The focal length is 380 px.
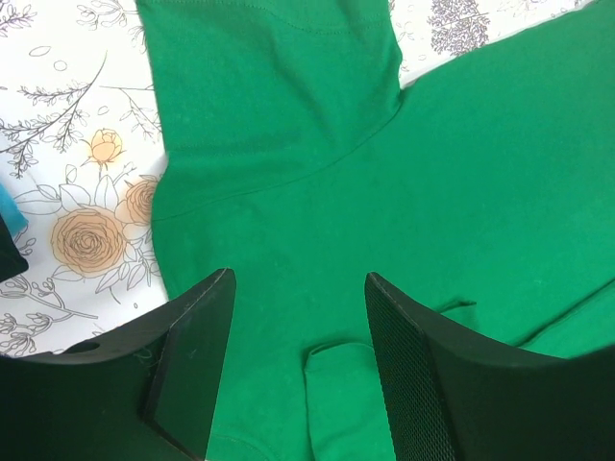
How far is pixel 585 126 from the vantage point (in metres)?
0.338

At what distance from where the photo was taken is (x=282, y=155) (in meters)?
0.248

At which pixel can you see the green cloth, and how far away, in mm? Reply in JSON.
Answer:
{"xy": [289, 125], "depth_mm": 248}

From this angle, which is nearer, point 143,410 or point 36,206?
point 143,410

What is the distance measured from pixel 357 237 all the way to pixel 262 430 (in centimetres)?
15.3

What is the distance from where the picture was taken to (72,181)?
213mm

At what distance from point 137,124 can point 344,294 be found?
0.177 metres

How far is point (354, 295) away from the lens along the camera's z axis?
278 millimetres

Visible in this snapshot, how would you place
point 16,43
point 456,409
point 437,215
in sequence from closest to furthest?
point 456,409 → point 16,43 → point 437,215

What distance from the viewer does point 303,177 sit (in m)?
0.255

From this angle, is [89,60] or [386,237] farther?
[386,237]

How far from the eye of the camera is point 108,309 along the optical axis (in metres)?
0.226

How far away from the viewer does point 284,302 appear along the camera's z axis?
0.860 feet

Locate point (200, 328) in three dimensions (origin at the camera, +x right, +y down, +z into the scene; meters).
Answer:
(-0.027, 0.026, 0.104)

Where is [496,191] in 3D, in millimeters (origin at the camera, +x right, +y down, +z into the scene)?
(163, -35, 312)

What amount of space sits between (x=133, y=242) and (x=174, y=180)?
0.045 m

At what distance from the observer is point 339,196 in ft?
0.874
